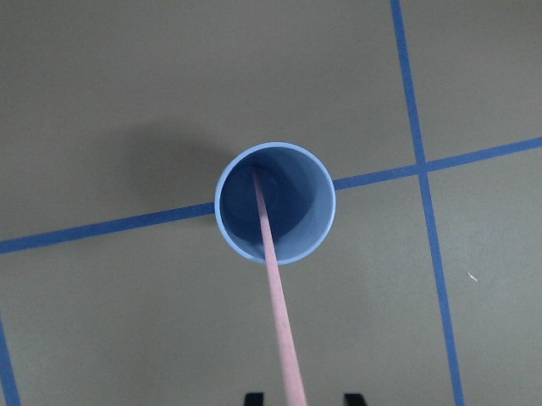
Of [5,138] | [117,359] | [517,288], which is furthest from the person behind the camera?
[517,288]

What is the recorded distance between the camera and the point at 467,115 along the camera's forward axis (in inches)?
15.57

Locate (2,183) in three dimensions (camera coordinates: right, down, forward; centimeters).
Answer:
(-21.6, -1.4, 31.2)

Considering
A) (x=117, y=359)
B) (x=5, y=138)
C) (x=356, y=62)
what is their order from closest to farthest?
(x=5, y=138)
(x=117, y=359)
(x=356, y=62)

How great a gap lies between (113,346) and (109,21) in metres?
0.273

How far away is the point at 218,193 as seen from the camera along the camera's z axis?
0.768 feet

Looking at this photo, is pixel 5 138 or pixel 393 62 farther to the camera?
pixel 393 62

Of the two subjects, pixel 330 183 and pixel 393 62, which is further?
pixel 393 62

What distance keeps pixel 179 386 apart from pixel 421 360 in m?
0.235

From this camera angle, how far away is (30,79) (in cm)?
31.5

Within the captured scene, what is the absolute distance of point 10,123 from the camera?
0.312 meters

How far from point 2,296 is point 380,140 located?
1.164 ft

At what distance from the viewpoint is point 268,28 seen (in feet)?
1.157

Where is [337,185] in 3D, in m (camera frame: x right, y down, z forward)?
(0.062, -0.015, 0.370)

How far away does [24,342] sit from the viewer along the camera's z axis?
0.318 metres

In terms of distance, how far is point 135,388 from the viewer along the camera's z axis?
33.6 centimetres

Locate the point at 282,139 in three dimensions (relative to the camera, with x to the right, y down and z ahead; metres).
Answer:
(0.010, -0.057, 0.358)

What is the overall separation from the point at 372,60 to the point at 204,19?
160mm

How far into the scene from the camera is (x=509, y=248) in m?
0.409

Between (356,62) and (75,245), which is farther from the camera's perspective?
(356,62)

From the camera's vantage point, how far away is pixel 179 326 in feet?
1.125

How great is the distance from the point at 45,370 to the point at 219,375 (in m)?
0.144

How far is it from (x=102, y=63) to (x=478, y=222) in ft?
1.263
